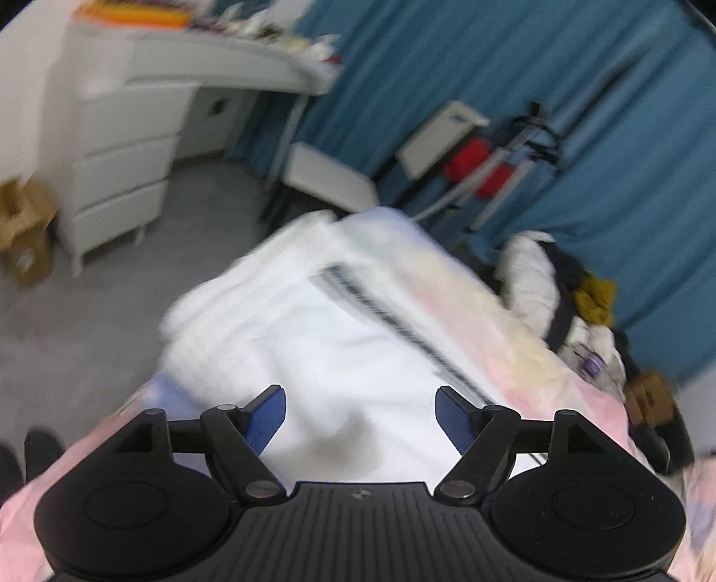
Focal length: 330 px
Query: How much deeper does point (486, 158) sit in the image than point (136, 207), in mm? Return JSON.
Result: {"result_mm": 355}
Query: Is point (389, 45) farther from the camera than point (132, 247), or is it the other way around? Return JSON.
Result: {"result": "point (389, 45)"}
Query: I want to know how far point (518, 118) is from the camera. Use mm. Return JSON.
Result: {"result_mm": 1163}
Query: Work out how far point (638, 198) is from the camera's viewpoint. Use mm. Return JSON.
Result: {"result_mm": 1185}
Query: From the camera, how far is point (256, 39), in mm? Return JSON.
Result: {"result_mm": 935}
